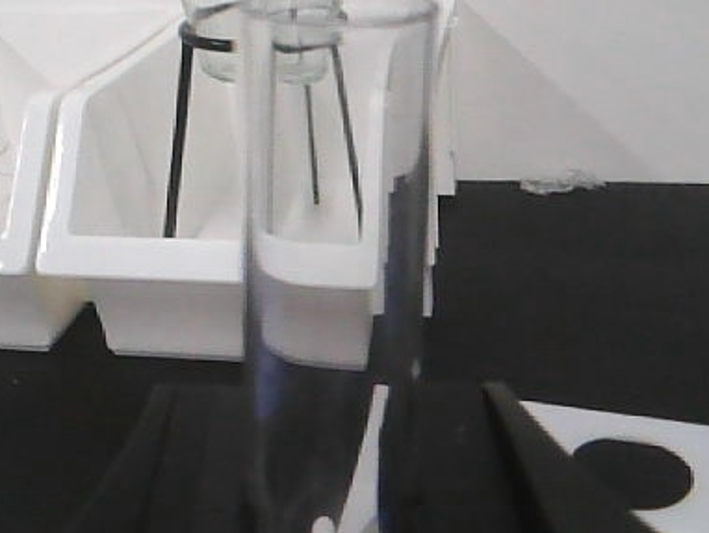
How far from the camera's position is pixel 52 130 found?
392 millimetres

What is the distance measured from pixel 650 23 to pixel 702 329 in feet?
0.620

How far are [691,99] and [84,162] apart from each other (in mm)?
346

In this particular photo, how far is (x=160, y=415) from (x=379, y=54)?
1.82 inches

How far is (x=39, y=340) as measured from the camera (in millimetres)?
423

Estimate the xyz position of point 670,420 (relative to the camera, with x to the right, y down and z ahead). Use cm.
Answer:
(12.4, 6.0, 37.2)

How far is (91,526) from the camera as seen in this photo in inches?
3.20

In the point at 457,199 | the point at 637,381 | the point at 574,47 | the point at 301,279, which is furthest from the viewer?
the point at 457,199

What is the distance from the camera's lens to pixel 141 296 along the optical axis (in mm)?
390

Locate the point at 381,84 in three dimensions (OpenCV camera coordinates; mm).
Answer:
(3, -21, 105)

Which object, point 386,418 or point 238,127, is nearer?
point 386,418

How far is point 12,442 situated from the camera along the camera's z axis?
0.372 m

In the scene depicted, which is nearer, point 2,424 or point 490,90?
point 2,424

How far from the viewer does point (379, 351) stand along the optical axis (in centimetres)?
10.3

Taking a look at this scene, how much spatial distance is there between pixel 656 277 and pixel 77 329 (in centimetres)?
28.8

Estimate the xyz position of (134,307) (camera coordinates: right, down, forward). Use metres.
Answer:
(-0.095, 0.018, 0.397)

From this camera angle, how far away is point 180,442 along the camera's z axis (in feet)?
0.310

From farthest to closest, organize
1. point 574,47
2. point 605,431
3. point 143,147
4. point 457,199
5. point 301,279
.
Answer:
point 457,199 → point 574,47 → point 143,147 → point 605,431 → point 301,279

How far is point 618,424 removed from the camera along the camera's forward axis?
1.216 ft

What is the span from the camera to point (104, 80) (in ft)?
1.372

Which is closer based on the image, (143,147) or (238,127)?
(143,147)

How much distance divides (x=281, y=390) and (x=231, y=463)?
1.2 centimetres

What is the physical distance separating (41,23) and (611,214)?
37.0 centimetres
